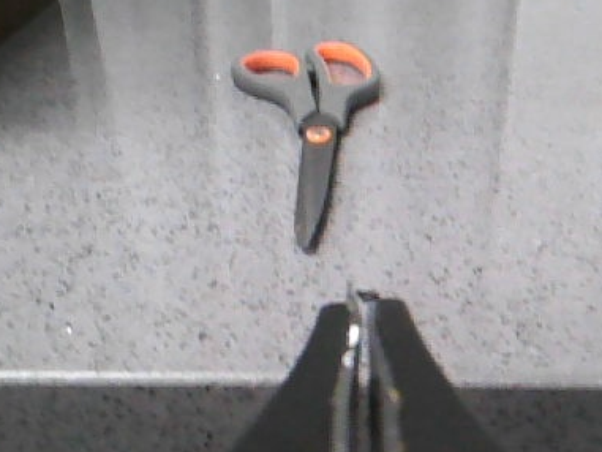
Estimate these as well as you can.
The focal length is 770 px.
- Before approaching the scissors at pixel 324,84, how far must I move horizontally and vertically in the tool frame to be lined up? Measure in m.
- It's 0.017 metres to the left and 0.039 metres down in the gripper's frame.
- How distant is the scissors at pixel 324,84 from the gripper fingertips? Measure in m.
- Estimated at 0.289 metres.
